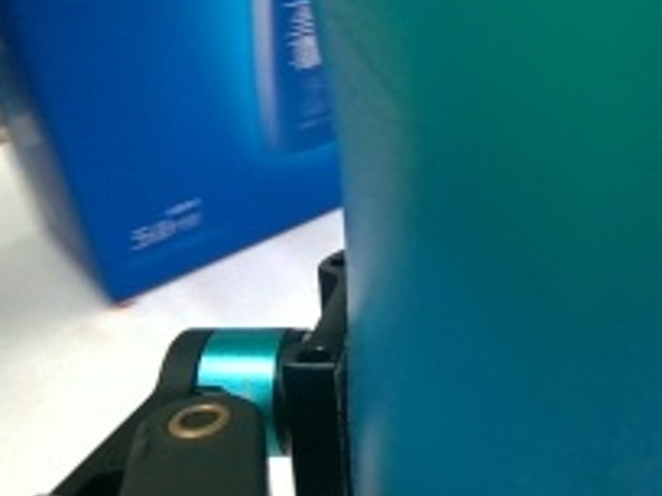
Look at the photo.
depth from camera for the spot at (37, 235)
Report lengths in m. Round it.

About 0.44 metres.

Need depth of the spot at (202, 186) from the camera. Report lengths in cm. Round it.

The depth is 37 centimetres.

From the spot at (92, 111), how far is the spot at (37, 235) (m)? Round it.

approx 0.14 metres

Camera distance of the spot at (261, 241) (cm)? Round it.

That's 41 centimetres.

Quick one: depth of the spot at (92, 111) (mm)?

I'd estimate 322 millimetres.

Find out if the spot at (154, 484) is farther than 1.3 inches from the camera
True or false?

True

